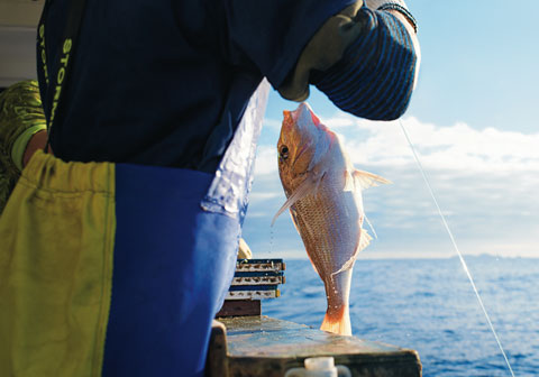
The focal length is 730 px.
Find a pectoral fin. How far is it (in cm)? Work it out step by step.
Location: (301, 192)
Edges: (272, 220), (322, 174)
Size in pixels = sqrt((322 - 272)^2 + (220 - 174)^2) = 68 px
True size: about 12.5 cm
Depth = focal length * true size / size in pixels = 730 * 12.5 / 68 = 134.2 cm
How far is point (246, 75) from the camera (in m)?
0.79
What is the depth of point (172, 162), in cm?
77.4
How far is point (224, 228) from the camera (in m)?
0.78
